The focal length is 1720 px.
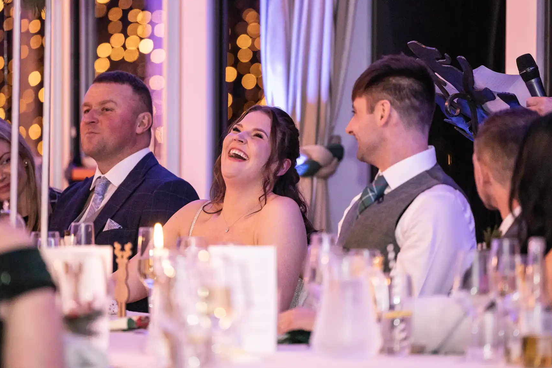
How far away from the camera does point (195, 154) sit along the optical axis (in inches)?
460

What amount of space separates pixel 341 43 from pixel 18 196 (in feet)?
8.46

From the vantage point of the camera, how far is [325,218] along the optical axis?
9.67 meters

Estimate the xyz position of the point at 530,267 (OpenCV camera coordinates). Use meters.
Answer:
(0.50, 0.16, 3.36)

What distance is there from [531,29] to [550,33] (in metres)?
0.10

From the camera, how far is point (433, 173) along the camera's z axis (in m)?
5.75

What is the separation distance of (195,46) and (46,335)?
9023 mm

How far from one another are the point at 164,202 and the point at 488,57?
93.6 inches

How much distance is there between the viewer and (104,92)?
845 centimetres

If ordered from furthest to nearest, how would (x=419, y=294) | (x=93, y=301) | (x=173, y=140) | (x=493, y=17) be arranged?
(x=173, y=140), (x=493, y=17), (x=419, y=294), (x=93, y=301)

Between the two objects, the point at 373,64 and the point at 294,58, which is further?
the point at 294,58

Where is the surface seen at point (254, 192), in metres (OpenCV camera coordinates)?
(-0.09, 0.03, 6.75)

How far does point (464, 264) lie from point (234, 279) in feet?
2.53

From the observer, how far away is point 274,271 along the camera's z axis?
360 cm

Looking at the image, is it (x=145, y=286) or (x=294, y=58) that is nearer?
(x=145, y=286)

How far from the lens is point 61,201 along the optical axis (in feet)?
27.8

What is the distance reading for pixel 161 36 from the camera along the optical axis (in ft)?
40.5

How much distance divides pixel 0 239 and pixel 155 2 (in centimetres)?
993

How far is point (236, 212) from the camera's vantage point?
22.0 ft

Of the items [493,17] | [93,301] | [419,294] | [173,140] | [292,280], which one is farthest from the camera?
[173,140]

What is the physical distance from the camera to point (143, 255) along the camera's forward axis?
4565 millimetres

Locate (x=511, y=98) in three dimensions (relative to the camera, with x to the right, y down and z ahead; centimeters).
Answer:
(88, -32, 637)

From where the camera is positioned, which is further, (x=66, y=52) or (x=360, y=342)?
(x=66, y=52)
